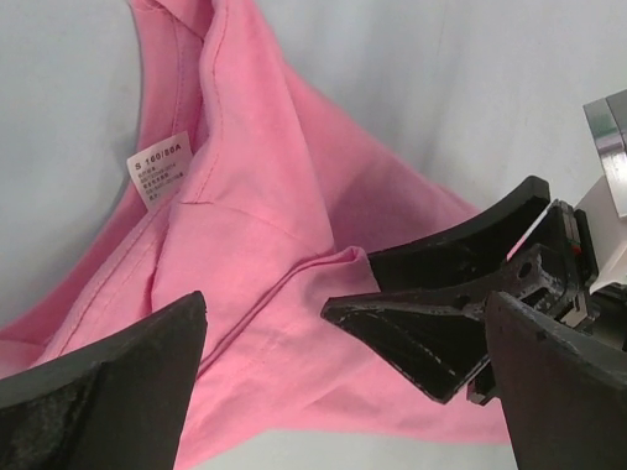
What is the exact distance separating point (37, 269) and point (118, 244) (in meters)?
0.031

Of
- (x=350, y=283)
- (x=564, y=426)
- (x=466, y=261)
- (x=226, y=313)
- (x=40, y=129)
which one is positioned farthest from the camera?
(x=350, y=283)

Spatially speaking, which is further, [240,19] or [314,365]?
[314,365]

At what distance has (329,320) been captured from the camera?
263 mm

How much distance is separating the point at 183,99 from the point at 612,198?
184 millimetres

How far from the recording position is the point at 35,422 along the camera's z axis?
7.1cm

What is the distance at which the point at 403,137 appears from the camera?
1.095ft

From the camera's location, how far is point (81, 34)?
19.6 centimetres

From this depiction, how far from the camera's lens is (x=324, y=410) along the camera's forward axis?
11.88 inches

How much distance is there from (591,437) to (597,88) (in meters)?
0.614

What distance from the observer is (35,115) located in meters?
0.189

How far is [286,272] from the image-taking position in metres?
0.261

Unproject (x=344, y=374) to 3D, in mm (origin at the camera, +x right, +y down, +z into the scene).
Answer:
(19, 83, 285)

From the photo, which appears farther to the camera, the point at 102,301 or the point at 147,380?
the point at 102,301

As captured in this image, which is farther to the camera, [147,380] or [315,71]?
[315,71]

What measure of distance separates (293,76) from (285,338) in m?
0.138

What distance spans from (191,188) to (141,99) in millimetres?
44

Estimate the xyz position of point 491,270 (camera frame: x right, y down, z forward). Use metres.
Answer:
(0.097, 0.019, 0.255)

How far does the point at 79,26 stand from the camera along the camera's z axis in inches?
7.69

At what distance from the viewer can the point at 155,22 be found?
211 mm

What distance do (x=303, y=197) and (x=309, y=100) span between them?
0.169 feet

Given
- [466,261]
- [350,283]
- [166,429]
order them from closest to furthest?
[166,429] → [466,261] → [350,283]

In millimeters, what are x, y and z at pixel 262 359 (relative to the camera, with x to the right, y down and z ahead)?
(-26, 65, 255)
